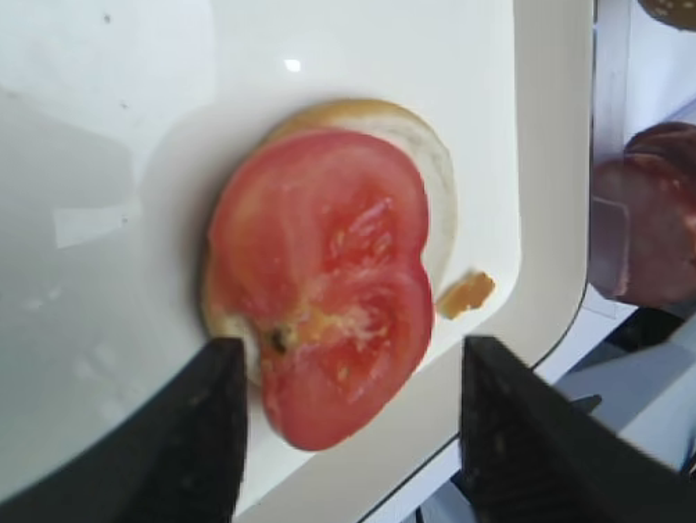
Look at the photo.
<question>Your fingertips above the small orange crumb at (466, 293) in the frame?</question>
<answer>No.</answer>
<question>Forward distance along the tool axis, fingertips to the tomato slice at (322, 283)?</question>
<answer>Roughly 43 mm ahead of the tips.</answer>
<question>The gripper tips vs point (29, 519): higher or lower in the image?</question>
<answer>The gripper tips are higher in the image.</answer>
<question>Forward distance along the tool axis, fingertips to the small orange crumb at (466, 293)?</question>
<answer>Roughly 118 mm ahead of the tips.</answer>
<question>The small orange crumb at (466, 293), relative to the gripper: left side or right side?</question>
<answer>The small orange crumb at (466, 293)? right.</answer>
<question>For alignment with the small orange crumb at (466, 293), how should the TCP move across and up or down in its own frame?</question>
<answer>Move the gripper 42 mm right and 42 mm down.</answer>
